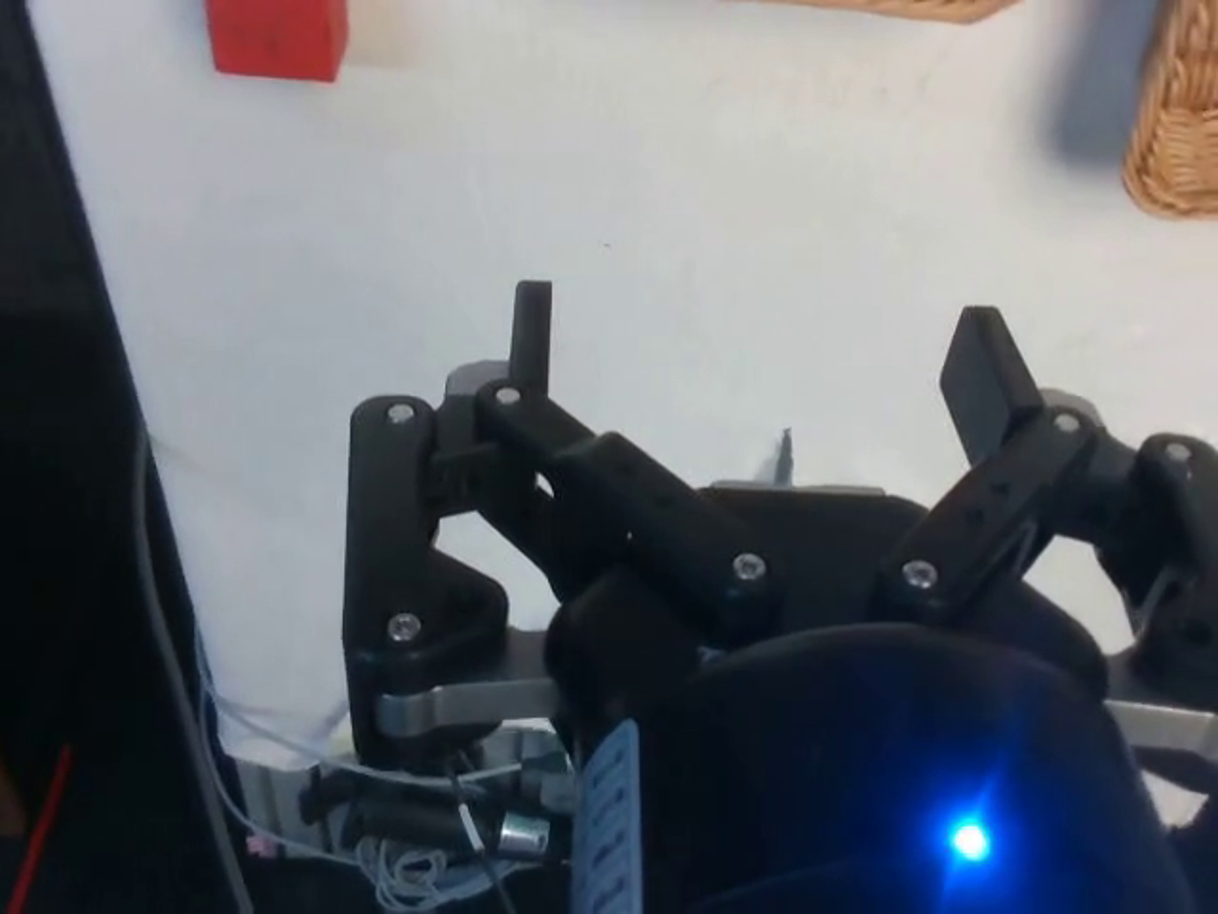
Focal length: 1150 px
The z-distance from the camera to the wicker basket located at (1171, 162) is 53 cm.
